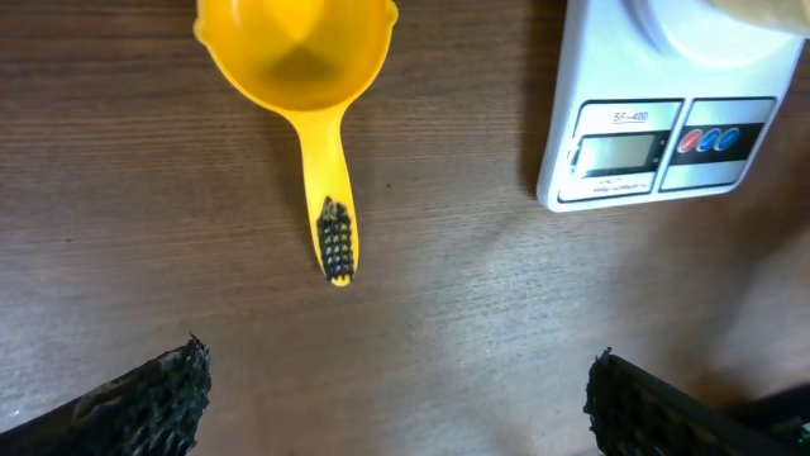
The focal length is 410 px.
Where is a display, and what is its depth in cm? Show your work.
Location: (609, 152)
Edges: (615, 135), (617, 167)
Size in pixels = √((617 - 615)² + (167 - 135)²) = 32 px
Physical size ≈ 1.8 cm
Depth = focal length × physical size / size in pixels = 410 × 1.8 / 32 = 23.1 cm
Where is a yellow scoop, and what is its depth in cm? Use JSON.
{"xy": [299, 50], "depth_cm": 16.9}
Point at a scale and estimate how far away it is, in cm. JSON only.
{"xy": [676, 74], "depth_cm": 20.9}
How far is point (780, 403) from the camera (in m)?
0.442
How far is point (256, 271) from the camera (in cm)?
20.1
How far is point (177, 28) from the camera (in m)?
0.156
